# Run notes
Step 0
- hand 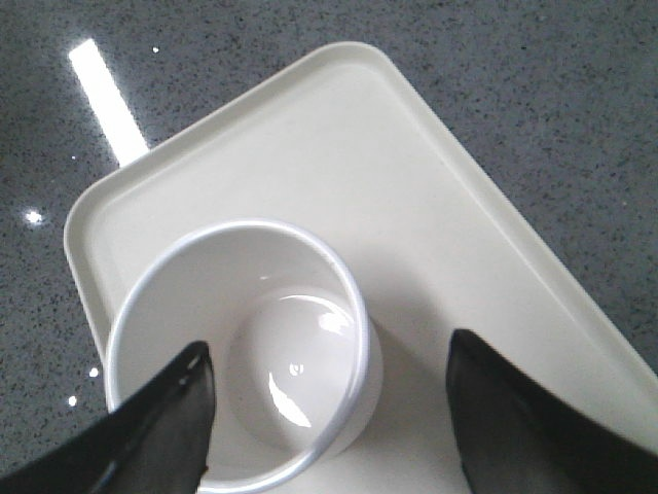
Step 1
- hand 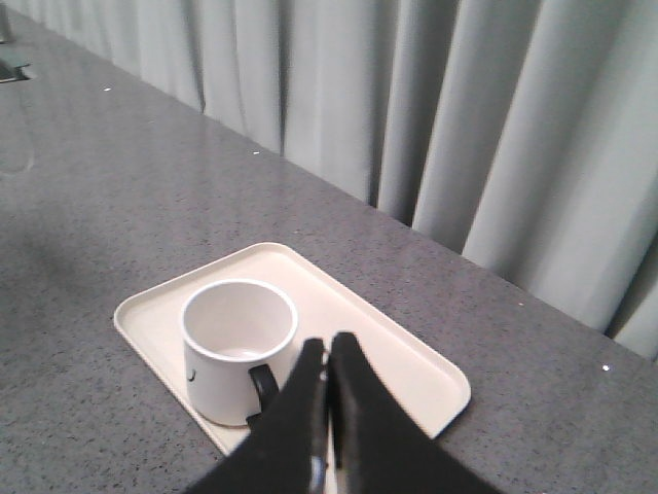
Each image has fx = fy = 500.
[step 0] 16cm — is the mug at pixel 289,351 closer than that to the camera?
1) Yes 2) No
2)
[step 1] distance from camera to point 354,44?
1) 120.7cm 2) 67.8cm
2)
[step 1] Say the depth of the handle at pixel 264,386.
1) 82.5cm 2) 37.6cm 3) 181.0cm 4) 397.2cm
2)
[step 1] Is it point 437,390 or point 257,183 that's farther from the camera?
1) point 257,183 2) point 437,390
1)
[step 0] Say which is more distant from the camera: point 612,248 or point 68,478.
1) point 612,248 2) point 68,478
1)
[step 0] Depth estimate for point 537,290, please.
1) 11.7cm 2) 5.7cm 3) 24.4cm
3)
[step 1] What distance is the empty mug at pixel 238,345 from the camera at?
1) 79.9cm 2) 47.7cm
2)
